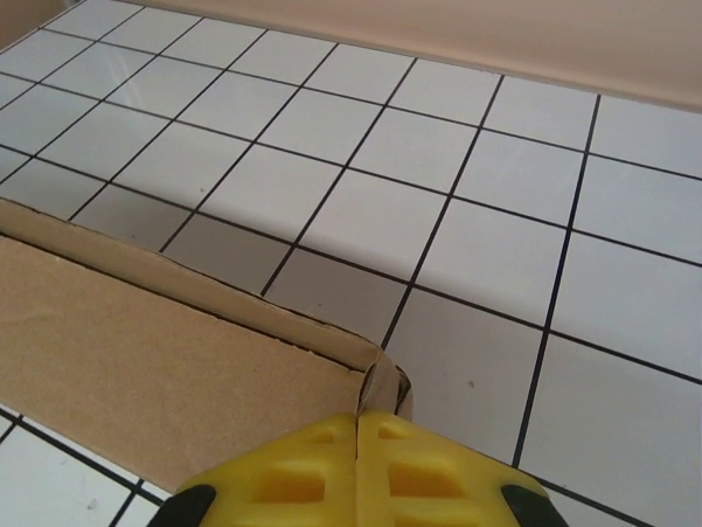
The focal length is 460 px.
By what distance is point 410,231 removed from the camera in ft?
1.24

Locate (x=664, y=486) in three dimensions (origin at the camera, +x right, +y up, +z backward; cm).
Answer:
(17.7, -12.6, -26.0)

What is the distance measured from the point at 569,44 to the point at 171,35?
1.565 feet

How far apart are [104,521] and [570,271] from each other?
350 millimetres

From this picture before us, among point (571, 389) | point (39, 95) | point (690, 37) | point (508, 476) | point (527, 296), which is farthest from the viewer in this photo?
point (39, 95)

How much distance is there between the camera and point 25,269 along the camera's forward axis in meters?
0.16

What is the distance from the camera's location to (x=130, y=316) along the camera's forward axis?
14.5 centimetres

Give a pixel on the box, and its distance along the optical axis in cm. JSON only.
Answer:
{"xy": [147, 345], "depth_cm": 14.1}

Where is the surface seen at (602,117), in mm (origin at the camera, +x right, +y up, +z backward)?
(248, 144, -456)

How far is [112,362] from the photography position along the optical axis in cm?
14.2

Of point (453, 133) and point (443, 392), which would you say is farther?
point (453, 133)

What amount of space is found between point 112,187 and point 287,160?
164 mm

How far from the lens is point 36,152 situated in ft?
1.50

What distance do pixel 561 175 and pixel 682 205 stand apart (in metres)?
0.10

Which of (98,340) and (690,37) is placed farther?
(690,37)

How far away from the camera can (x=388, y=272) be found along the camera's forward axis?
0.35 meters

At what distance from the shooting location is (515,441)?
27.7 cm

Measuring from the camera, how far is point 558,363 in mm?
306
